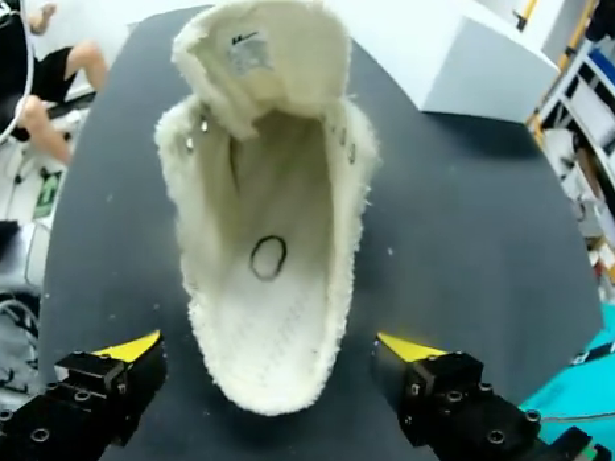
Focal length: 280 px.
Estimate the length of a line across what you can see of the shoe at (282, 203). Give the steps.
Actual size ≈ 8.7 cm
Opposite edges: (176, 224), (370, 186)
Size in pixels = √((370 - 176)² + (224 - 186)²) = 198 px
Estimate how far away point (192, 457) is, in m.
0.132
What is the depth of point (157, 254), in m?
0.188
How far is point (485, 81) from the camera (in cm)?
22.7
